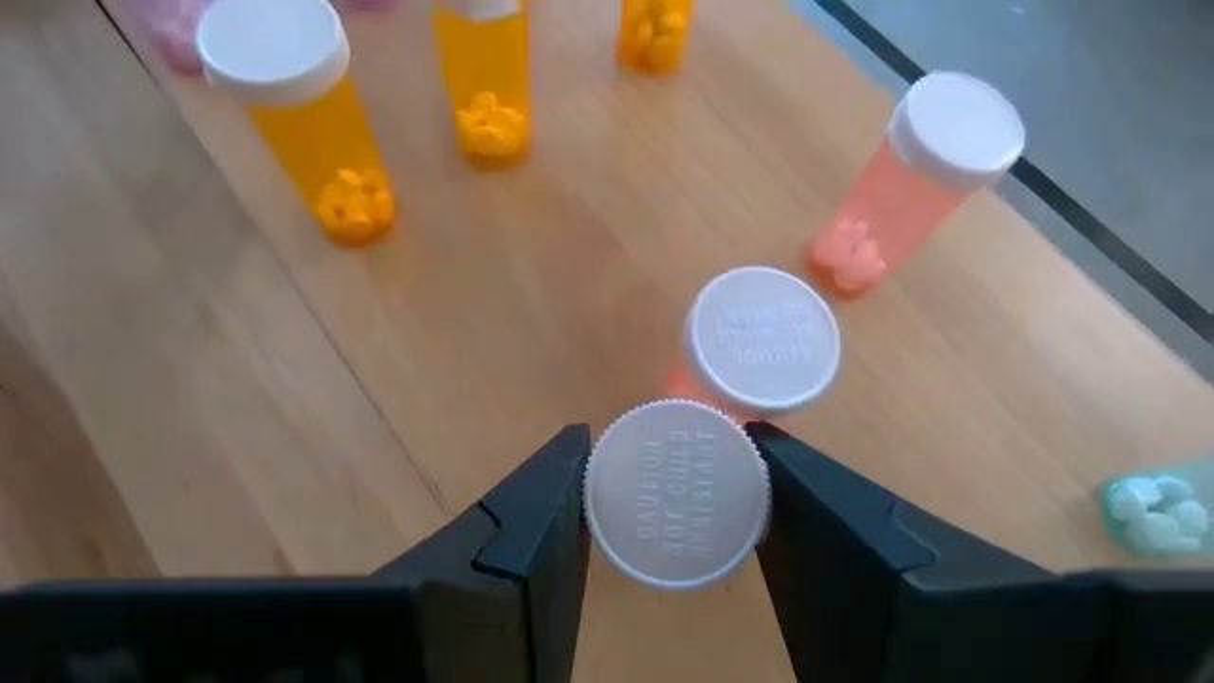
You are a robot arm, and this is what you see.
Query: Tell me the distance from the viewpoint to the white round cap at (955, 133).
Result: around 12.6 cm
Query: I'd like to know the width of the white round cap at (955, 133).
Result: around 2.6 cm
